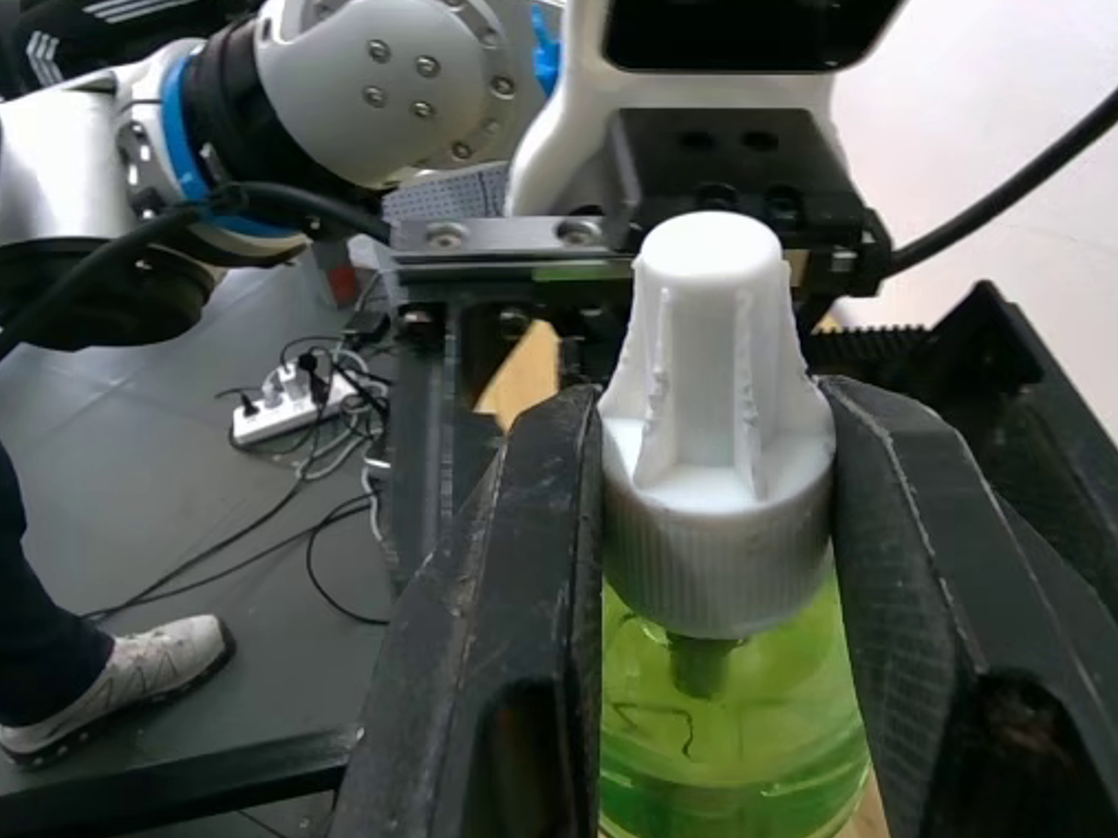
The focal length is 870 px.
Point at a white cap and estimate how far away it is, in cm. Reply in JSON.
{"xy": [717, 422], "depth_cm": 8.4}
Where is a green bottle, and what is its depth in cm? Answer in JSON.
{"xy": [733, 728], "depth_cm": 10.6}
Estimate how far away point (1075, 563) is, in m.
0.105
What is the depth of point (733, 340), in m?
0.082
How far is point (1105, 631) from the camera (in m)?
0.063
